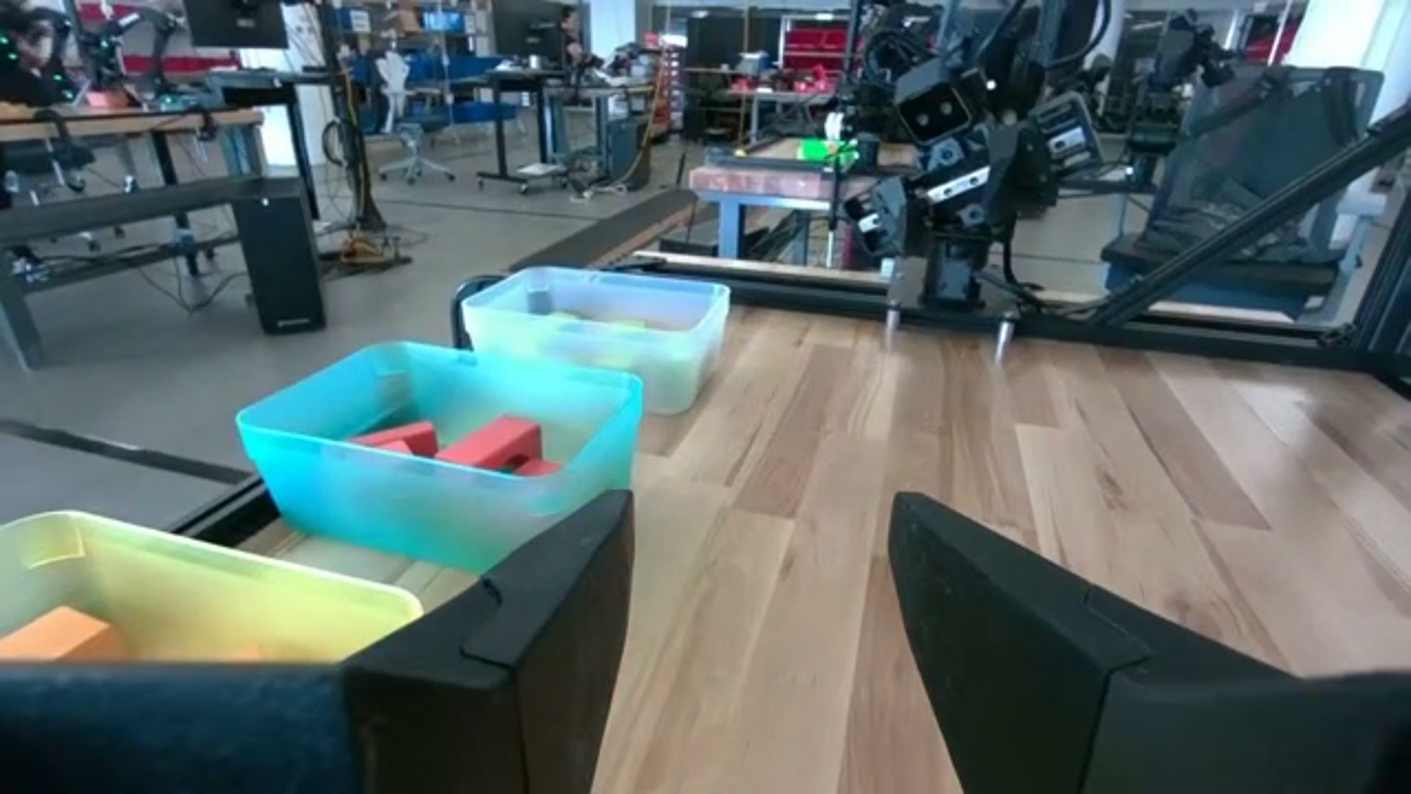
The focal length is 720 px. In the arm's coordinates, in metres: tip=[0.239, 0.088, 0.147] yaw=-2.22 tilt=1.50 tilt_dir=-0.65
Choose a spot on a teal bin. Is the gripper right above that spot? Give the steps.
Teal bin: at (448, 514)
Spot straight below the gripper: below the picture
Offset right in the picture ~ -0.133 m
Offset up in the picture ~ 0.193 m
Picture right, in the arm's axes = (cos(yaw), sin(yaw)) = (cos(-2.22), sin(-2.22)) = (-0.605, -0.797)
Picture up, in the arm's axes = (-sin(yaw), cos(yaw)) = (0.797, -0.605)
Move = offset right * picture right + offset up * picture up = -0.133 * (-0.605, -0.797) + 0.193 * (0.797, -0.605) = (0.234, -0.011) m
New position = tip + move = (0.239, 0.088) + (0.234, -0.011) = (0.473, 0.077) m
Length of the move = sqrt(0.234**2 + (-0.011)**2) = 0.234 m
Lined up (within 0.02 m)? 0.234 >= 0.02, so no
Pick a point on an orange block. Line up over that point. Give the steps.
Orange block: at (71, 638)
Spot straight below the gripper: below the picture
Offset right in the picture ~ -0.249 m
Offset up in the picture ~ 0.113 m
Picture right, in the arm's axes = (cos(yaw), sin(yaw)) = (cos(-2.22), sin(-2.22)) = (-0.605, -0.797)
Picture up, in the arm's axes = (-sin(yaw), cos(yaw)) = (0.797, -0.605)
Move = offset right * picture right + offset up * picture up = -0.249 * (-0.605, -0.797) + 0.113 * (0.797, -0.605) = (0.241, 0.130) m
New position = tip + move = (0.239, 0.088) + (0.241, 0.130) = (0.480, 0.218) m
Length of the move = sqrt(0.241**2 + 0.130**2) = 0.274 m
Lined up to begin with (within 0.02 m)? 0.274 >= 0.02, so no
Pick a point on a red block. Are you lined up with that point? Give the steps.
Red block: at (501, 444)
Spot straight below the gripper: below the picture
Offset right in the picture ~ -0.130 m
Offset up in the picture ~ 0.273 m
Picture right, in the arm's axes = (cos(yaw), sin(yaw)) = (cos(-2.22), sin(-2.22)) = (-0.605, -0.797)
Picture up, in the arm's axes = (-sin(yaw), cos(yaw)) = (0.797, -0.605)
Move = offset right * picture right + offset up * picture up = -0.130 * (-0.605, -0.797) + 0.273 * (0.797, -0.605) = (0.296, -0.062) m
New position = tip + move = (0.239, 0.088) + (0.296, -0.062) = (0.535, 0.026) m
Length of the move = sqrt(0.296**2 + (-0.062)**2) = 0.302 m
Lined up (within 0.02 m)? 0.302 >= 0.02, so no
